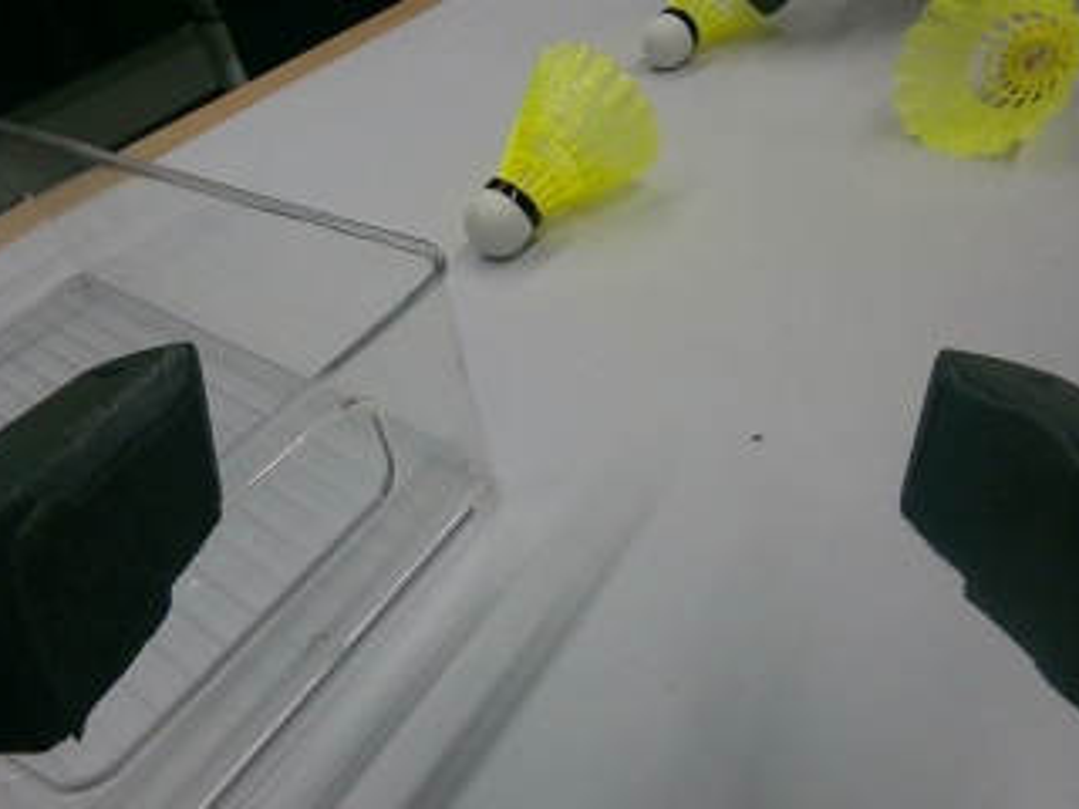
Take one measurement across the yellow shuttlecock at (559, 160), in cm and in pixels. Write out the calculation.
Actual size: about 4.8 cm
Opposite edges: (509, 137), (616, 187)
Size in the image = sqrt((616 - 509)^2 + (187 - 137)^2) = 118 px
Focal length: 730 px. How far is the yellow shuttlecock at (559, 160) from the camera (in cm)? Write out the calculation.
Depth = focal length * actual size / size in the image = 730 * 4.8 / 118 = 29.7 cm
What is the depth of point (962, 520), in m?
0.080
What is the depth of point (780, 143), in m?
0.331
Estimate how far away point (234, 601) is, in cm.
19.3
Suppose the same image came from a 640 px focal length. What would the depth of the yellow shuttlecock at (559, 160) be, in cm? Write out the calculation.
Depth = focal length * actual size / size in the image = 640 * 4.8 / 118 = 26.0 cm
